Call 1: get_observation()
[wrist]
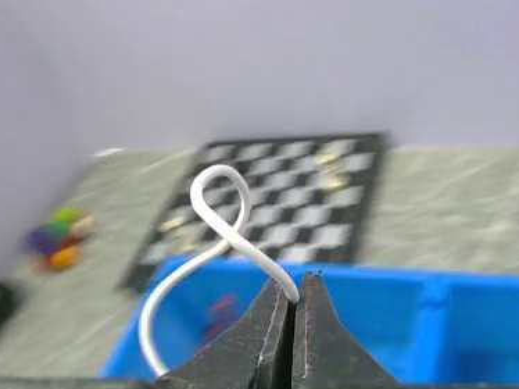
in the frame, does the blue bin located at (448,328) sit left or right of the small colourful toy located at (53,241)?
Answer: Right.
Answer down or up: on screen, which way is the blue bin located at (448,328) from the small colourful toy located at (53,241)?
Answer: Down.
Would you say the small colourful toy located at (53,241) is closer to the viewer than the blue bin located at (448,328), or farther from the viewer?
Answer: Farther.
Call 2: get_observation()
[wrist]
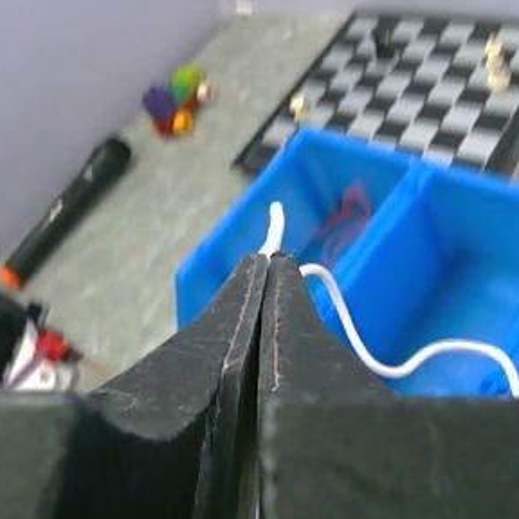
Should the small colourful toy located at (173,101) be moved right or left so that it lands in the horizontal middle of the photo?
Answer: Right.
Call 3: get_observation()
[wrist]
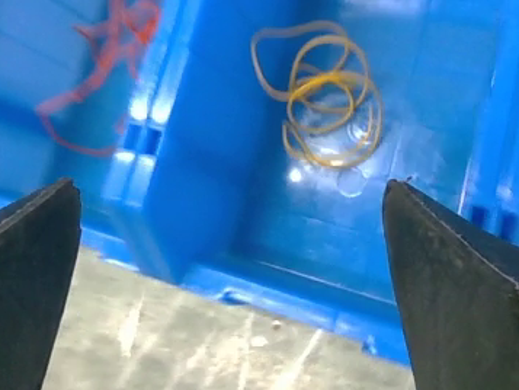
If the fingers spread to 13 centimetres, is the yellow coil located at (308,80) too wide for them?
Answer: No.
